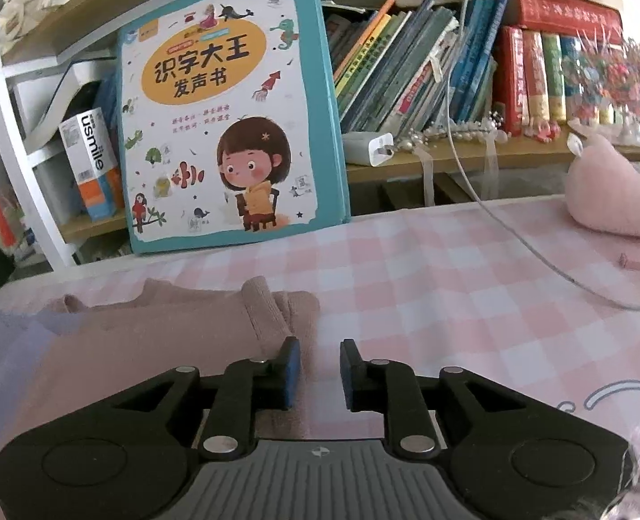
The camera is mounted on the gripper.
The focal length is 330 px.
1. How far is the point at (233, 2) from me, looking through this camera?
25.7 cm
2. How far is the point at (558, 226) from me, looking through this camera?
23.8 cm
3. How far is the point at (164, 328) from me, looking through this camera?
17.3 cm
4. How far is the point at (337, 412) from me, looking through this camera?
14.8 cm
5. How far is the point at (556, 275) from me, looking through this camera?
19.0 cm
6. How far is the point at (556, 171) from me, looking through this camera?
29.8 cm
